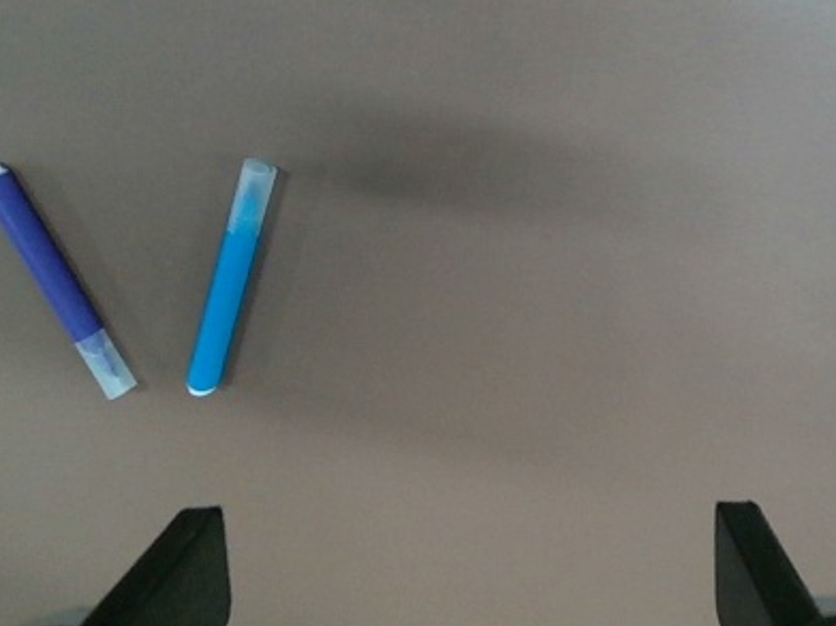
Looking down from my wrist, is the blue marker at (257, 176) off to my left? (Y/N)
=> Y
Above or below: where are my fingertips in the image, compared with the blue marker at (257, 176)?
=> Below.
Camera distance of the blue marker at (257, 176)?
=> Around 14.9 inches.
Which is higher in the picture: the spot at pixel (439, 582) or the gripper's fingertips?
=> The gripper's fingertips.
